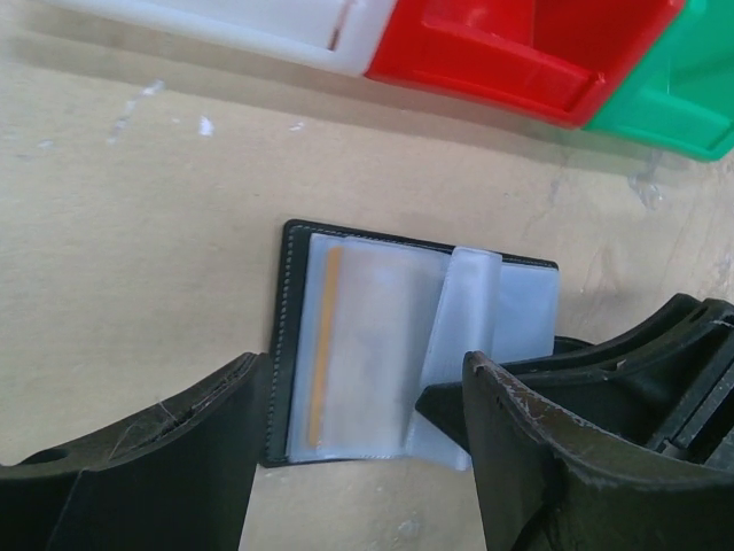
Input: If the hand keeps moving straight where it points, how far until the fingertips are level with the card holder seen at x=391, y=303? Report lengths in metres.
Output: 0.057m.
